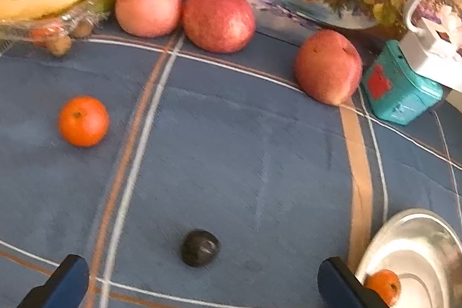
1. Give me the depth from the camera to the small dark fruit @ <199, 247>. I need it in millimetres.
172 mm.
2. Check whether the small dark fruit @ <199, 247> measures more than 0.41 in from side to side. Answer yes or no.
Yes.
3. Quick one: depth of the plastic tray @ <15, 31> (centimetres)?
19.2 cm.
